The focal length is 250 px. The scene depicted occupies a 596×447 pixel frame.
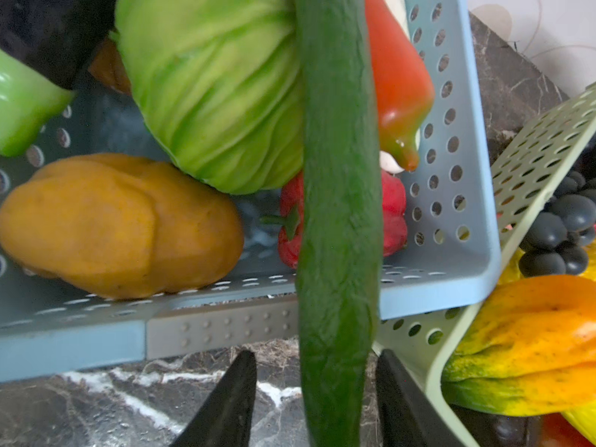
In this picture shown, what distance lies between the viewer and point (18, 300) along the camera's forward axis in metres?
0.097

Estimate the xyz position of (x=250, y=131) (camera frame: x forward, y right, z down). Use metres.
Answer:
(0.094, -0.017, -0.032)

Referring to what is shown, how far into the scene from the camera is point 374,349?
0.473 ft

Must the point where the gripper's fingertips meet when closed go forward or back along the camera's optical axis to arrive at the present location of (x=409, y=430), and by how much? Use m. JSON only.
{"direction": "back", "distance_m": 0.032}

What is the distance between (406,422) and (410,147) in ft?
0.303

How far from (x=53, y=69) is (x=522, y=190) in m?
0.238

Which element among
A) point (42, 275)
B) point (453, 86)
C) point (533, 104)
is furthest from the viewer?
point (533, 104)

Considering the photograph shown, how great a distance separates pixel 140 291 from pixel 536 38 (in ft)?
1.342

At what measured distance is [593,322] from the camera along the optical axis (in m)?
0.078

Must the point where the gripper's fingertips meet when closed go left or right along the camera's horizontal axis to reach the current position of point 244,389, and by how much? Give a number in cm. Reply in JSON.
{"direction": "left", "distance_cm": 2.3}

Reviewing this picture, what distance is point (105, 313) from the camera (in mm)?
92

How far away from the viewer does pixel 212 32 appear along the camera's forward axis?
0.276 feet

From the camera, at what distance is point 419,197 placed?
15.2cm

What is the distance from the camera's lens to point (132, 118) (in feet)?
0.521

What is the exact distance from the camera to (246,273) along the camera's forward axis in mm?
165

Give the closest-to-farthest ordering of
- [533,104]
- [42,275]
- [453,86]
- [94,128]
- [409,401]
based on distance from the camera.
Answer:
[409,401] → [42,275] → [453,86] → [94,128] → [533,104]

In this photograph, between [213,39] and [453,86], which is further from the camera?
[453,86]

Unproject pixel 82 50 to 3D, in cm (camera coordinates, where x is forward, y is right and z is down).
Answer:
(10.0, -8.1, -6.1)

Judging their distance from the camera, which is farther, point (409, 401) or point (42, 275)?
point (42, 275)

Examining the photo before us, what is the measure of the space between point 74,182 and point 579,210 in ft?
0.735

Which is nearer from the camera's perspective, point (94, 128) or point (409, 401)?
point (409, 401)

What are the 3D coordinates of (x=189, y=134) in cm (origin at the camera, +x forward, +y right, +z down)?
(9.3, -3.9, -3.0)

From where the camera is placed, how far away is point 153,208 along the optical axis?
0.325 feet

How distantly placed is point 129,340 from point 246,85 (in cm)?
8.5

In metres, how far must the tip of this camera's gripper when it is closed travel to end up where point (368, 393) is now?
0.114

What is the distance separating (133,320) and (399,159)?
0.113m

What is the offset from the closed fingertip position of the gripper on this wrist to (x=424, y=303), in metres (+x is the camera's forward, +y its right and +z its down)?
(0.005, 0.046, -0.020)
